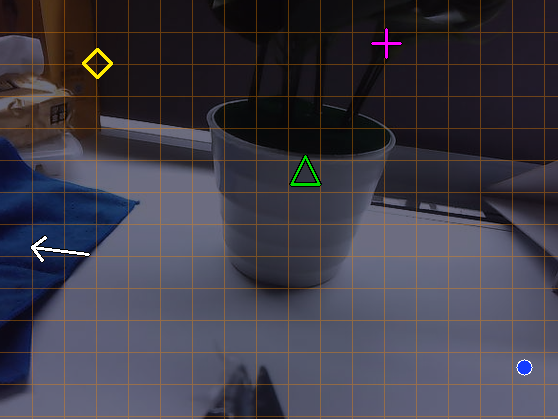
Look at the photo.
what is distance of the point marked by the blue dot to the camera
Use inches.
12.9 in
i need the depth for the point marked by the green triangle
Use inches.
12.3 in
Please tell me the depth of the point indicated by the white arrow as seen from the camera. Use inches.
15.6 in
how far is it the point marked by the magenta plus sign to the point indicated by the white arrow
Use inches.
13.7 in
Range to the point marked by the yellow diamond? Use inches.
26.3 in
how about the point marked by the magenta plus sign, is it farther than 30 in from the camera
no
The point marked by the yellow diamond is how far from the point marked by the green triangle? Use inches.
19.6 in
